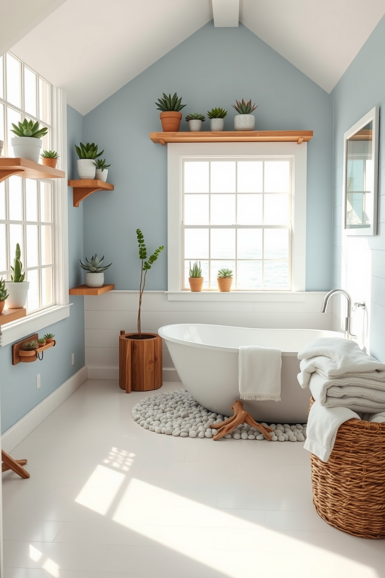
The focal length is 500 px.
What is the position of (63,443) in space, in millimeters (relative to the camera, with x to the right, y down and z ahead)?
(-874, 1042, 3404)

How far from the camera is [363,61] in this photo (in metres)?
3.52

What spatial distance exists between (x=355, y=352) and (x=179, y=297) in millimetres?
2410

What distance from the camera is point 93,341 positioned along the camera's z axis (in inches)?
195

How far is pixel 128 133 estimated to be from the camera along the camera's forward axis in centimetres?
479

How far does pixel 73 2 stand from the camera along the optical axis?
3.21m

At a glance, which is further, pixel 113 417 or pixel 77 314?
pixel 77 314

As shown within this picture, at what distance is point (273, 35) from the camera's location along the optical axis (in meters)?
4.36

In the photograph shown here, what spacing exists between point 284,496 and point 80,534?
1081 millimetres

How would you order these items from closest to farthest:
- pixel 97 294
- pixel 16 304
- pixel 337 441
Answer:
pixel 337 441 → pixel 16 304 → pixel 97 294

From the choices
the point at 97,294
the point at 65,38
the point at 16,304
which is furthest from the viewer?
the point at 97,294

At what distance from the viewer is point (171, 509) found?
8.41ft

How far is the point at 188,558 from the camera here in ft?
7.07

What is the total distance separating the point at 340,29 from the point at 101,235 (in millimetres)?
2680

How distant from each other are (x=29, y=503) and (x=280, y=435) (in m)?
1.72

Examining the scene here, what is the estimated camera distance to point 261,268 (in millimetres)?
4852

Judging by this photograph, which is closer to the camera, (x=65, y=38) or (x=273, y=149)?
(x=65, y=38)

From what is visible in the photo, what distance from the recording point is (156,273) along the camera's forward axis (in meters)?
4.89

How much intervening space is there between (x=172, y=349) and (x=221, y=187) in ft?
5.85

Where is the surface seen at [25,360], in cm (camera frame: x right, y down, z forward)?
(-111, 47, 335)

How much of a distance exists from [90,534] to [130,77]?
3.89 meters

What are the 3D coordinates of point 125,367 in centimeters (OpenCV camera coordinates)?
(-60, 70, 452)

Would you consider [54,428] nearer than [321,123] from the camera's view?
Yes
